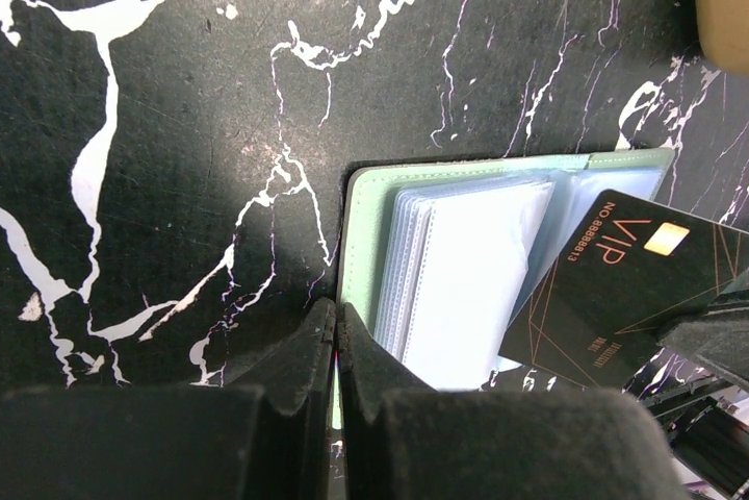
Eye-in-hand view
For the dark credit card, what's the left/right correction for the gripper? No need to be exact. Answer: 11 centimeters to the right
